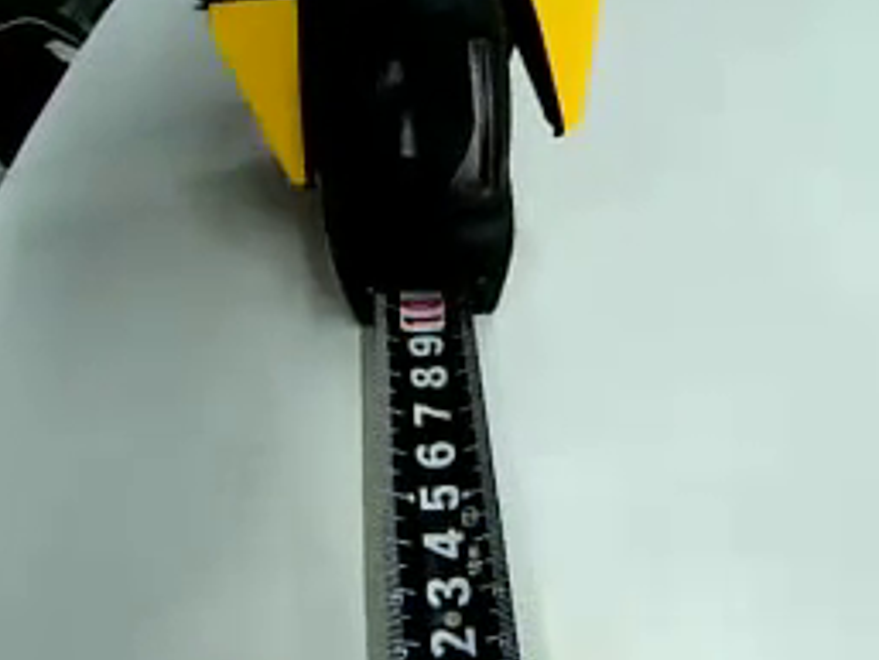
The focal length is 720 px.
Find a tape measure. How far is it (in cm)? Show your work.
Location: (442, 562)
Opposite edges: (378, 537), (497, 521)
Size in pixels = √((497 - 378)² + (537 - 521)²) = 120 px
Physical size ≈ 2.3 cm
Distance = focal length × physical size / size in pixels = 720 × 2.3 / 120 = 13.8 cm
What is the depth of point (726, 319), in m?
0.180
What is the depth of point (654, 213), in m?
0.205
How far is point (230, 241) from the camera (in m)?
0.201
